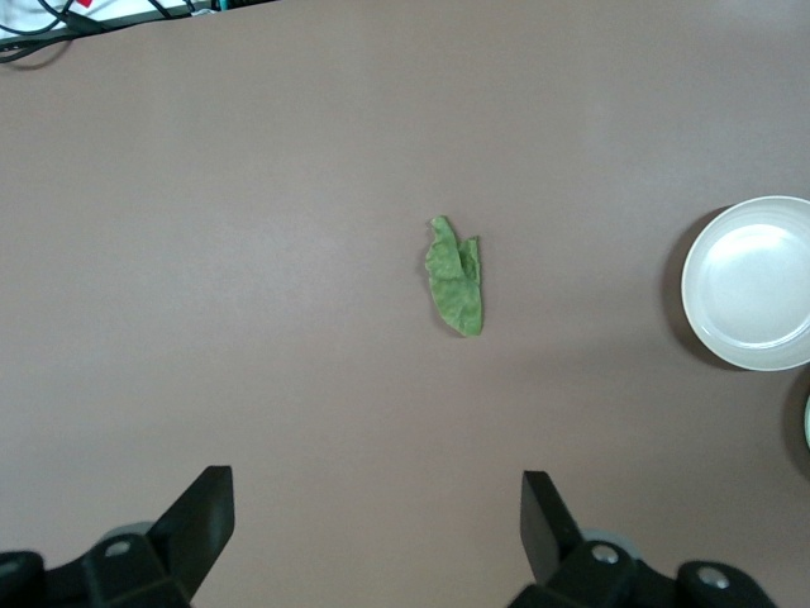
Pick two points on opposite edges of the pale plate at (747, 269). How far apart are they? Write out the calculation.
True span ≈ 18.8 cm
Edge pixels: (745, 203), (745, 367)
Apparent span = 367 − 203 = 164 px
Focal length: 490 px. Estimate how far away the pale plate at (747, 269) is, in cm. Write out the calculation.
Distance from the camera = focal length × true span ÷ apparent span = 490 × 18.8 ÷ 164 = 56.2 cm
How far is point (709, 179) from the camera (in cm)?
57.1
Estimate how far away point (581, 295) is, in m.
0.589
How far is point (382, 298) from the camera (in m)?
0.603
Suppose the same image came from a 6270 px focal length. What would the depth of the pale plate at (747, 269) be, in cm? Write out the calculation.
Distance from the camera = focal length × true span ÷ apparent span = 6270 × 18.8 ÷ 164 = 718.8 cm
